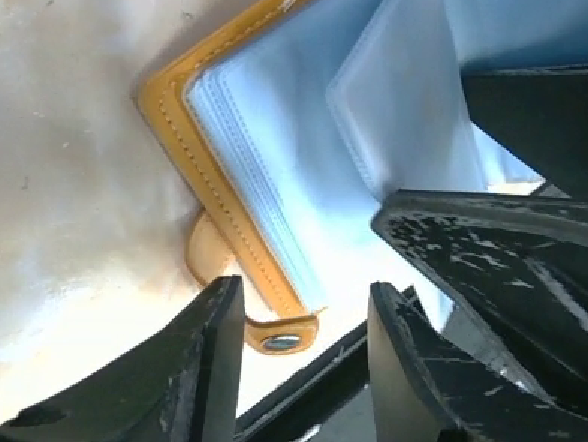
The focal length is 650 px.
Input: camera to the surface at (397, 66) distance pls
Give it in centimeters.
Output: ~15.4 centimeters
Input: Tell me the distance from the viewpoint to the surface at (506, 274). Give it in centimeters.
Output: ~14.3 centimeters
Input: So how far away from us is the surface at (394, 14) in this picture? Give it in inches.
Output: ~5.9 inches
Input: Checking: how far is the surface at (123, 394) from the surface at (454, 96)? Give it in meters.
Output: ~0.132 meters
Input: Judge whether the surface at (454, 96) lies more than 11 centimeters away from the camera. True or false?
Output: True
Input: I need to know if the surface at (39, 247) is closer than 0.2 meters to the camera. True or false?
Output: True
